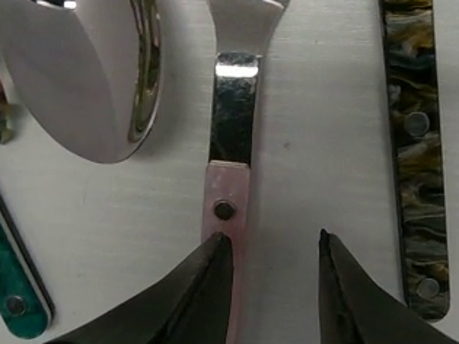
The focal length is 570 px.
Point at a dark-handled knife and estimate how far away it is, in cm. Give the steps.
Location: (408, 105)
Edges: (389, 95), (438, 91)
Span in the image = sqrt((438 - 389)^2 + (95 - 91)^2) = 49 px
Actual span: about 1.2 cm
Depth = focal length * actual span / span in the image = 570 * 1.2 / 49 = 14.0 cm
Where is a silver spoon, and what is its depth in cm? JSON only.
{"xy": [73, 18], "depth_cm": 12.5}
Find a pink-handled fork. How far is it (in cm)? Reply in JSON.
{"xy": [229, 118], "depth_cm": 14.8}
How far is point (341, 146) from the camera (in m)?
0.154
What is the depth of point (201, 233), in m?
0.158
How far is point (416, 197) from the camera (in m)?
0.149
